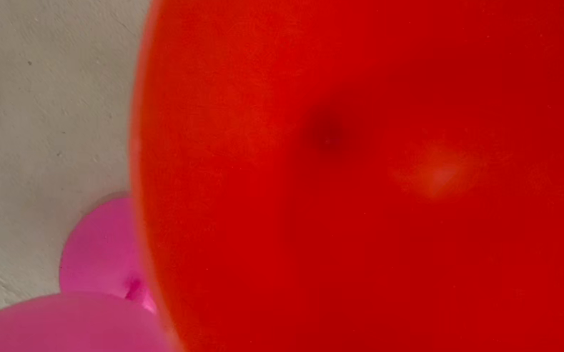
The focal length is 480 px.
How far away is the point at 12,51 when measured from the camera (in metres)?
0.204

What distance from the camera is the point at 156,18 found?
1.91 inches

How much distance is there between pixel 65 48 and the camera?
0.676 feet

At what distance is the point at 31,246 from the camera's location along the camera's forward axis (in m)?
0.212

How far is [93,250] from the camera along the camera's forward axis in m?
0.206

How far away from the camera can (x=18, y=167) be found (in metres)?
0.209

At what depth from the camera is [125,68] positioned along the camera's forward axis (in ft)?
0.685
